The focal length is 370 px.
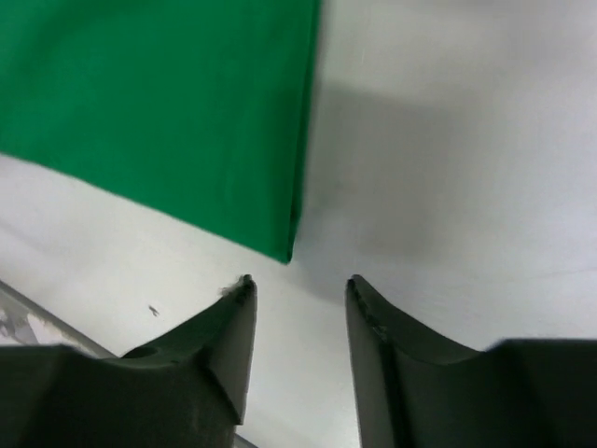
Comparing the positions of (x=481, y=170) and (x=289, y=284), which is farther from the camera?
(x=289, y=284)

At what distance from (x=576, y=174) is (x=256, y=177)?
119 mm

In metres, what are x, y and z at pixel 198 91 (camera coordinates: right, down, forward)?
(-0.045, -0.058, 0.157)

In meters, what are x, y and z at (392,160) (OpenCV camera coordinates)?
(0.033, -0.024, 0.134)

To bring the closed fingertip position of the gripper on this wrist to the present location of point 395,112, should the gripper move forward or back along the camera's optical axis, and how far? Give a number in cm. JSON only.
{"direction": "back", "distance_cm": 2.3}

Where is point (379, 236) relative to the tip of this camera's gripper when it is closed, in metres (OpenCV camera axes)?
(0.034, -0.019, 0.004)

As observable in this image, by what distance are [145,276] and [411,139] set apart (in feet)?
0.712

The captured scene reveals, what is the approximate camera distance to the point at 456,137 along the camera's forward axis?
12.0 cm

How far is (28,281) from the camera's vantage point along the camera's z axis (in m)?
0.397

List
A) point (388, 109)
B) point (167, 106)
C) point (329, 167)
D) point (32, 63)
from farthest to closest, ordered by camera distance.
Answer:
point (32, 63)
point (167, 106)
point (329, 167)
point (388, 109)

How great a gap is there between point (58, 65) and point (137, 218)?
9.4cm

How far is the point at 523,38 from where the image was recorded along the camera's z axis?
9.9cm

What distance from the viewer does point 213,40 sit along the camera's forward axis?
0.142 meters

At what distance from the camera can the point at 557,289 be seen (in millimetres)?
128

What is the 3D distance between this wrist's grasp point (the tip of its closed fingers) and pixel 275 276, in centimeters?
4.9

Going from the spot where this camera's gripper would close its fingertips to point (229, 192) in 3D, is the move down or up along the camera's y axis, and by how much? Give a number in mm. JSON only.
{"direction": "up", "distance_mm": 40}

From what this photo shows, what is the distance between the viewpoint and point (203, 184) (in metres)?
0.186

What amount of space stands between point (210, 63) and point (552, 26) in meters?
0.116

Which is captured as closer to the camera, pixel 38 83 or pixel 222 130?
pixel 222 130

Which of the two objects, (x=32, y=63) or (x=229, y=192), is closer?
(x=229, y=192)

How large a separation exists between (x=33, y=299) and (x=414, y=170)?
1.534 feet

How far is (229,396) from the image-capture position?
0.097 m

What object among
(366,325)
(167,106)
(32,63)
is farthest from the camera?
(32,63)

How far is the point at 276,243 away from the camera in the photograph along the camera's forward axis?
182mm

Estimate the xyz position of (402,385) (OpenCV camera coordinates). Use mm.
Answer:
(19, 30, 68)

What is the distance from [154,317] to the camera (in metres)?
0.291
